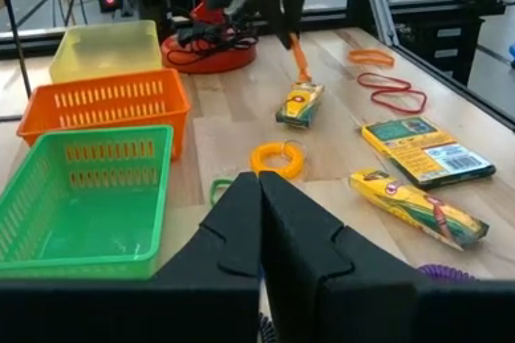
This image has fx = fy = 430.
1. Should a planner that only sees the right half of the picture be able to grasp the orange tray seen at (x=141, y=97)?
no
2. On which side should I place a label so it stays clear of the green tray seen at (x=73, y=223), right or left?
right
